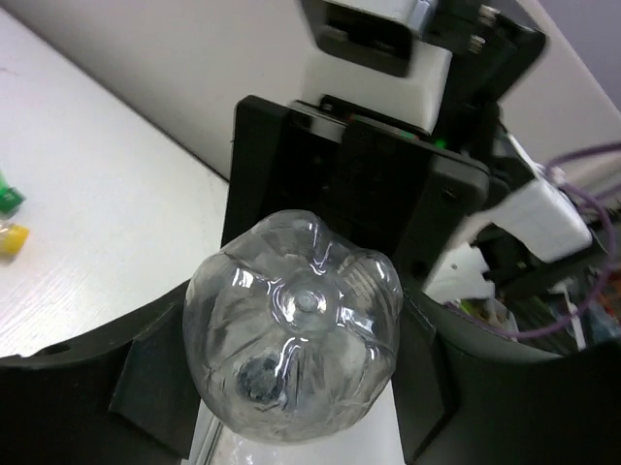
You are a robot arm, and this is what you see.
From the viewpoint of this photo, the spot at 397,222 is 163 mm away.
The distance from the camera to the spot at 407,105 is 159 mm.
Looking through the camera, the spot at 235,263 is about 110 mm away.
